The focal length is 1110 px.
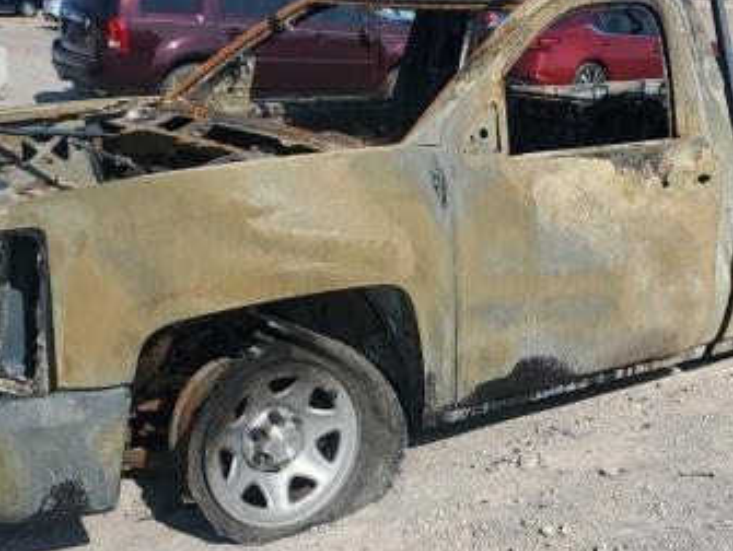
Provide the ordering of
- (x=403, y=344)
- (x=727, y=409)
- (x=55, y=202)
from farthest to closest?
(x=727, y=409) → (x=403, y=344) → (x=55, y=202)

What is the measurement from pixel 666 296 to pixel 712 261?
27 cm

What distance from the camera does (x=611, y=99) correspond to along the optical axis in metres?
5.18

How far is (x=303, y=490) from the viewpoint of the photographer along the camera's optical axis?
3774 millimetres

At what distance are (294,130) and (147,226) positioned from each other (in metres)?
1.20

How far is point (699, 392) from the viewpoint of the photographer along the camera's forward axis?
4910mm

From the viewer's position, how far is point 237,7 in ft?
40.2

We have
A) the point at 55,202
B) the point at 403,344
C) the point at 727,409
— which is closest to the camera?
the point at 55,202

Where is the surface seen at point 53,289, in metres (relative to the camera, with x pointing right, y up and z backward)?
(-0.88, -0.04, -3.20)

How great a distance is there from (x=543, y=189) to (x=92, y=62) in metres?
8.93

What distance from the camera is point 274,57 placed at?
17.0 feet

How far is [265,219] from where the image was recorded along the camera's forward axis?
11.3 ft

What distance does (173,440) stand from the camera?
3554 millimetres

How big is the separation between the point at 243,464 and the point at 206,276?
679 millimetres

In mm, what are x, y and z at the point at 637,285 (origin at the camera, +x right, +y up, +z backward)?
(1043, -38, -4205)

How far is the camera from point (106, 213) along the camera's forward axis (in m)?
3.25

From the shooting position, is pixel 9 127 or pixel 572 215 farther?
pixel 9 127

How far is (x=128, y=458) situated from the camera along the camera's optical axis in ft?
12.0

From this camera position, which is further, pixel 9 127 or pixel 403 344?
pixel 9 127

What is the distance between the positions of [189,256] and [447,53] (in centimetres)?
197

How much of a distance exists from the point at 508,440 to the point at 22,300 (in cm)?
202

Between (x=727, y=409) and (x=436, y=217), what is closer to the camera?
(x=436, y=217)

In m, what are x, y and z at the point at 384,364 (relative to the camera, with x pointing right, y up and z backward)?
(0.06, -0.31, -3.91)
